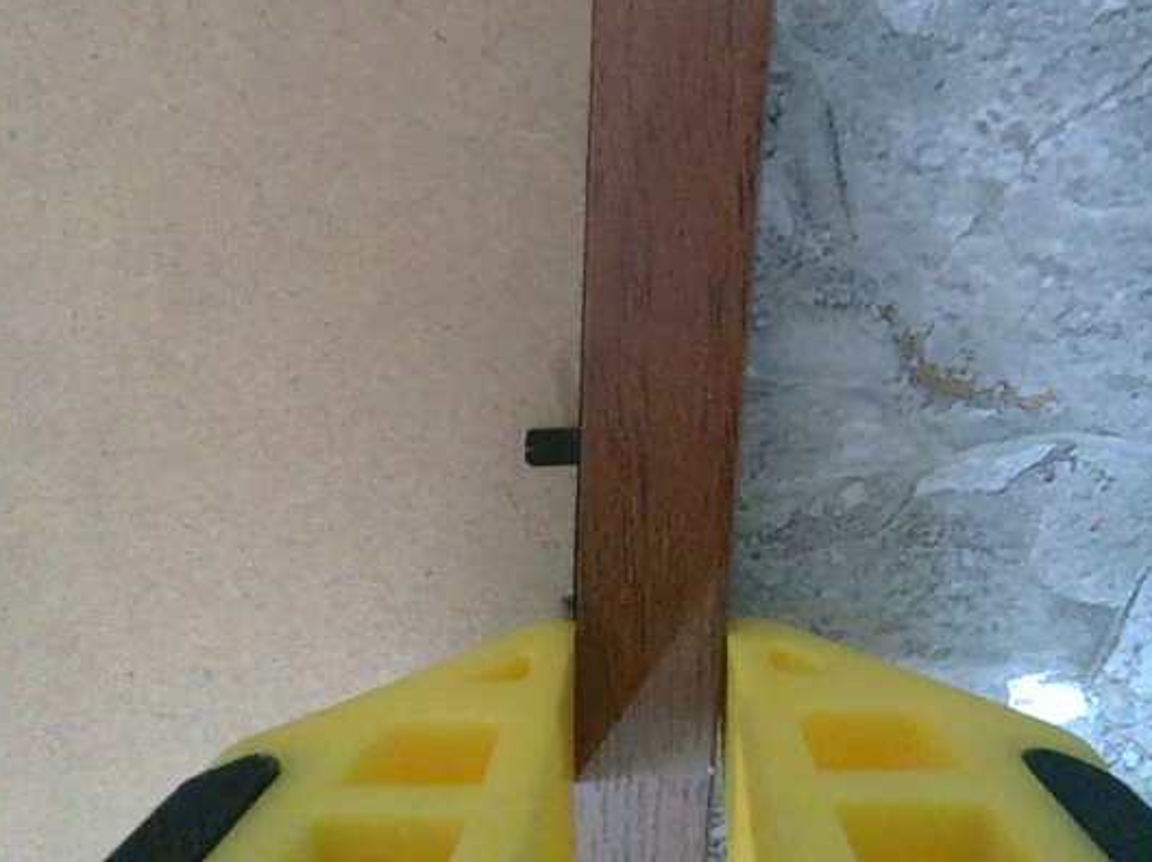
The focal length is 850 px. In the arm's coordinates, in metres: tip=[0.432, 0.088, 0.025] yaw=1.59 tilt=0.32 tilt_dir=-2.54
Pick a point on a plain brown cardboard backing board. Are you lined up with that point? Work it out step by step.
Plain brown cardboard backing board: pixel (262, 62)
Where the gripper would land: (650, 662)
Gap right in the picture ≈ -0.043 m
Gap up in the picture ≈ 0.066 m
Picture right, in the arm's axes = (cos(yaw), sin(yaw)) = (cos(1.59), sin(1.59)) = (-0.019, 1.000)
Picture up, in the arm's axes = (-sin(yaw), cos(yaw)) = (-1.000, -0.019)
Move = gap right × picture right + gap up × picture up = -0.043 × (-0.019, 1.000) + 0.066 × (-1.000, -0.019) = (-0.065, -0.044) m
Target = tip + move = (0.432, 0.088) + (-0.065, -0.044) = (0.367, 0.044) m
Length of the move = √((-0.065)² + (-0.044)²) = 0.078 m
Lined up (within 0.02 m)? 0.078 ≥ 0.02, so no
